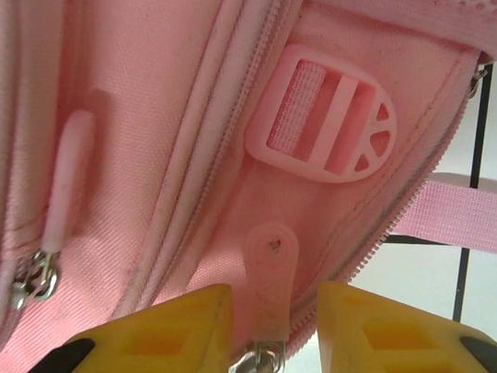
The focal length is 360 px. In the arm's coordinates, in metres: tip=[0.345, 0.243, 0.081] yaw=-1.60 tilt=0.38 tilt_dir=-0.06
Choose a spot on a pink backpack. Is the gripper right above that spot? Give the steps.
Pink backpack: pixel (225, 94)
Going straight down, the gripper lands at: (274, 301)
Error right in the picture ≈ -0.011 m
Error up in the picture ≈ 0.053 m
Picture right, in the arm's axes = (cos(yaw), sin(yaw)) = (cos(-1.60), sin(-1.60)) = (-0.029, -1.000)
Picture up, in the arm's axes = (-sin(yaw), cos(yaw)) = (1.000, -0.029)
Move = error right · picture right + error up · picture up = -0.011 · (-0.029, -1.000) + 0.053 · (1.000, -0.029) = (0.053, 0.009) m
Goal = tip + move = (0.345, 0.243) + (0.053, 0.009) = (0.398, 0.252) m
Distance to move = √(0.053² + 0.009²) = 0.054 m
Lined up (within 0.02 m)? 0.054 ≥ 0.02, so no
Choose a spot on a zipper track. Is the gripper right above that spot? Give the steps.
Zipper track: pixel (305, 328)
Going straight down, the gripper lands at: (274, 301)
Error right in the picture ≈ 0.008 m
Error up in the picture ≈ -0.012 m
Picture right, in the arm's axes = (cos(yaw), sin(yaw)) = (cos(-1.60), sin(-1.60)) = (-0.029, -1.000)
Picture up, in the arm's axes = (-sin(yaw), cos(yaw)) = (1.000, -0.029)
Move = error right · picture right + error up · picture up = 0.008 · (-0.029, -1.000) + (-0.012) · (1.000, -0.029) = (-0.012, -0.008) m
Goal = tip + move = (0.345, 0.243) + (-0.012, -0.008) = (0.333, 0.235) m
Distance to move = √((-0.012)² + (-0.008)²) = 0.014 m
Lined up (within 0.02 m)? 0.014 < 0.02, so yes
